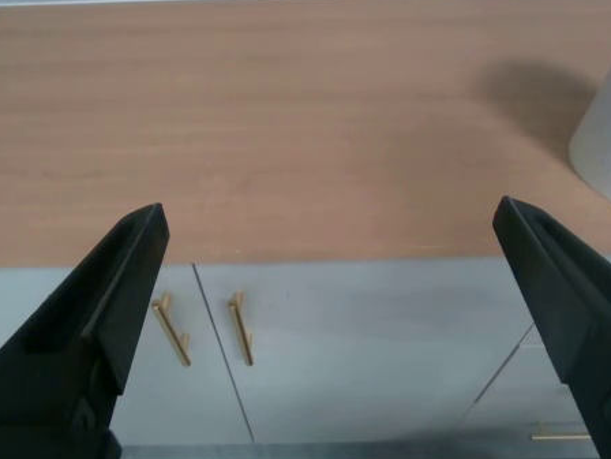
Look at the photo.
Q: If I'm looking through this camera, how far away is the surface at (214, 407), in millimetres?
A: about 825 mm
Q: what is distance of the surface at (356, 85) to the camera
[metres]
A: about 0.607 m
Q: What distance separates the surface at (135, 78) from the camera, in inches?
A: about 24.1 in
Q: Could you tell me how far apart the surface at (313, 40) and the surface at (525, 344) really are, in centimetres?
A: about 55.0 cm
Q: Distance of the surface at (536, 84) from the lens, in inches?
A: about 24.3 in
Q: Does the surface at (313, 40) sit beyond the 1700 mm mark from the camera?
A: no
